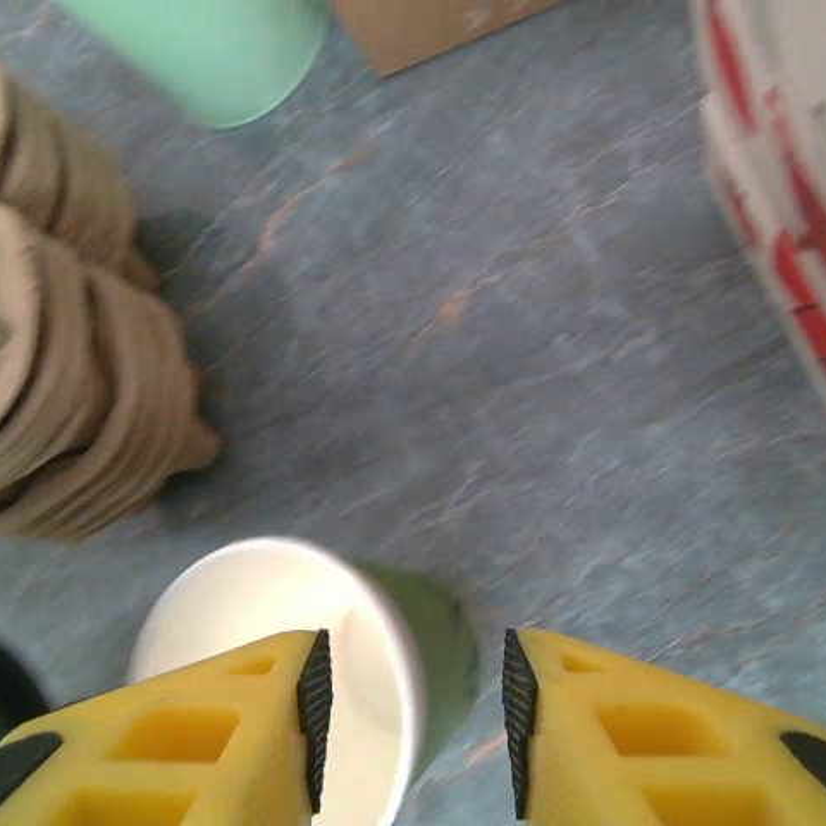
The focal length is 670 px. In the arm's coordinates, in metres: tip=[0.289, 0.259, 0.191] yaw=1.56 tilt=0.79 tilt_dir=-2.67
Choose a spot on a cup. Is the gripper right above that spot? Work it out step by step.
Cup: at (405, 663)
Where the gripper would land: (618, 596)
Gap right in the picture ≈ -0.035 m
Gap up in the picture ≈ -0.011 m
Picture right, in the arm's axes = (cos(yaw), sin(yaw)) = (cos(1.56), sin(1.56)) = (0.011, 1.000)
Picture up, in the arm's axes = (-sin(yaw), cos(yaw)) = (-1.000, 0.011)
Move = gap right × picture right + gap up × picture up = -0.035 × (0.011, 1.000) + (-0.011) × (-1.000, 0.011) = (0.011, -0.035) m
New position = tip + move = (0.289, 0.259) + (0.011, -0.035) = (0.300, 0.224) m
Distance to move = √(0.011² + (-0.035)²) = 0.037 m
Lined up (within 0.02 m)? 0.037 ≥ 0.02, so no
